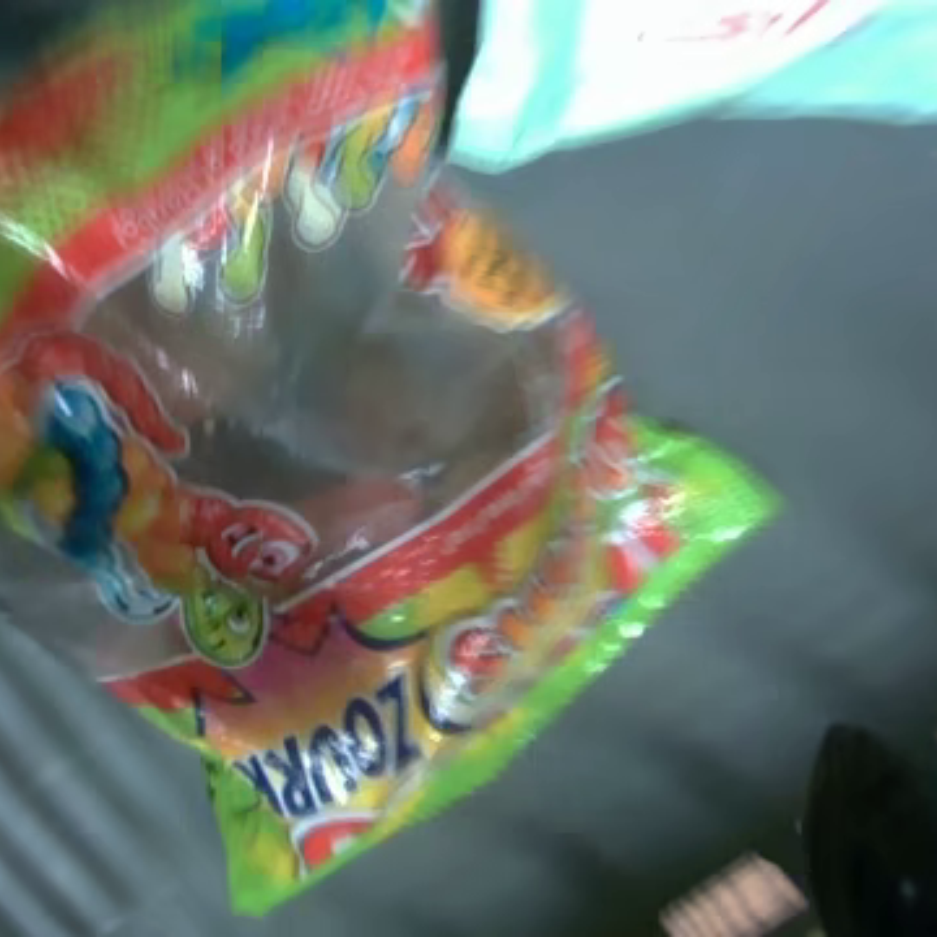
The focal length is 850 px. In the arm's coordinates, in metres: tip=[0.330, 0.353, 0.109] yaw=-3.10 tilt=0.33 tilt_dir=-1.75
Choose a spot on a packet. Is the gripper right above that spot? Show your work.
Packet: at (186, 386)
Where the gripper would land: (317, 598)
Error right in the image ≈ -0.025 m
Error up in the image ≈ 0.040 m
Image right, in the arm's axes = (cos(yaw), sin(yaw)) = (cos(-3.10), sin(-3.10)) = (-0.999, -0.042)
Image up, in the arm's axes = (-sin(yaw), cos(yaw)) = (0.042, -0.999)
Move = error right × image right + error up × image up = -0.025 × (-0.999, -0.042) + 0.040 × (0.042, -0.999) = (0.027, -0.039) m
New position = tip + move = (0.330, 0.353) + (0.027, -0.039) = (0.357, 0.314) m
Distance to move = √(0.027² + (-0.039)²) = 0.047 m
Lined up (within 0.02 m)? 0.047 ≥ 0.02, so no
